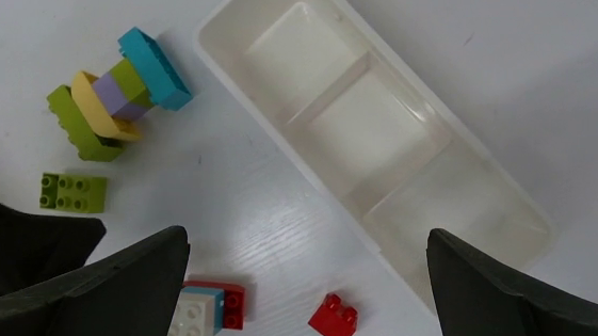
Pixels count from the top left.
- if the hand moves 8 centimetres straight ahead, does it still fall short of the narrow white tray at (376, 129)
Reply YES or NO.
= YES
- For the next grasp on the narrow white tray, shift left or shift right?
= right
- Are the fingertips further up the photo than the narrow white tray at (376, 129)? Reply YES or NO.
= NO
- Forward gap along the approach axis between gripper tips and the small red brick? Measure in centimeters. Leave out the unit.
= 4
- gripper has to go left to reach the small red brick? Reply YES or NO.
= NO
